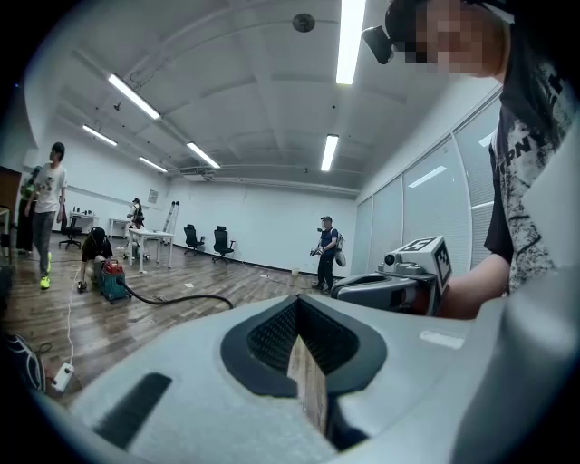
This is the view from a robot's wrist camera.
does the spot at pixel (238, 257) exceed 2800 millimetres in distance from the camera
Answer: yes
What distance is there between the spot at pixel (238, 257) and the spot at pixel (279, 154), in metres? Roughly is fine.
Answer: The distance is about 3.54 metres.
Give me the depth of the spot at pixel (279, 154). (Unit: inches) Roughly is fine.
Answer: It's 154 inches away.
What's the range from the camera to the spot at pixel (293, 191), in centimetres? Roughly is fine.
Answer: The camera is 432 centimetres from the spot at pixel (293, 191).
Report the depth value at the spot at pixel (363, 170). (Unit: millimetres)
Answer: The depth is 3563 millimetres.
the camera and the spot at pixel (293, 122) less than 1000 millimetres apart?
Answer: no
